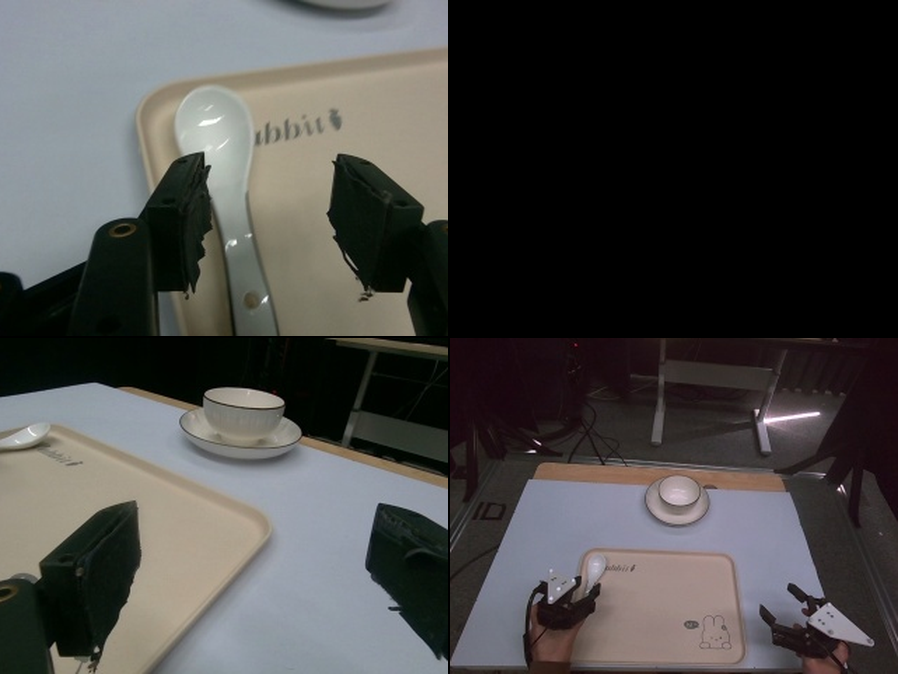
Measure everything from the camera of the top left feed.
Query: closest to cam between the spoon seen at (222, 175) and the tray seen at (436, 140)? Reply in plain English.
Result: Of the spoon seen at (222, 175) and the tray seen at (436, 140), the camera is closer to the spoon.
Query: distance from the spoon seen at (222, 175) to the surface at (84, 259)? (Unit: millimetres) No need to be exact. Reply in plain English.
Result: The actual distance between the spoon seen at (222, 175) and the surface at (84, 259) is close to 75 mm.
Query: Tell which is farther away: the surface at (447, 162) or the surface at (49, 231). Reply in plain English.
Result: Seen from the camera, of the surface at (447, 162) and the surface at (49, 231) the further one is the surface at (447, 162).
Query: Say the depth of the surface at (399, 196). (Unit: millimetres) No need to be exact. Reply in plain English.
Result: Relative to the camera, the surface at (399, 196) sits at a depth of 72 mm.
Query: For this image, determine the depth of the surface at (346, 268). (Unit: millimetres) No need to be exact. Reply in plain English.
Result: The surface at (346, 268) sits 137 mm from the camera.
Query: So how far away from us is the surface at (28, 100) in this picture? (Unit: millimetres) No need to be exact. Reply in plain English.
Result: From where the picture was taken, the surface at (28, 100) is about 200 mm away.
